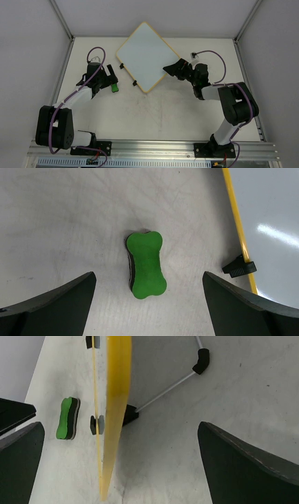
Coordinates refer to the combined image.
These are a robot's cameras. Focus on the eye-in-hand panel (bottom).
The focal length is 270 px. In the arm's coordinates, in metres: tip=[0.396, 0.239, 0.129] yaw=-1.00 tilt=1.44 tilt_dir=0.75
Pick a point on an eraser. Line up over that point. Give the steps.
Eraser: pixel (67, 419)
Spot straight below the gripper: (235, 461)
Gap right in the picture ~ -0.269 m
Gap up in the picture ~ 0.119 m
Picture right, in the arm's axes = (cos(yaw), sin(yaw)) = (cos(-1.00), sin(-1.00)) = (0.540, -0.841)
Picture up, in the arm's axes = (-sin(yaw), cos(yaw)) = (0.841, 0.540)
Move = gap right * picture right + gap up * picture up = -0.269 * (0.540, -0.841) + 0.119 * (0.841, 0.540) = (-0.045, 0.290) m
New position = tip + move = (0.396, 0.239) + (-0.045, 0.290) = (0.351, 0.529) m
Distance to move = sqrt((-0.045)**2 + 0.290**2) = 0.293 m
Lined up before moving (within 0.02 m)? 0.293 >= 0.02, so no
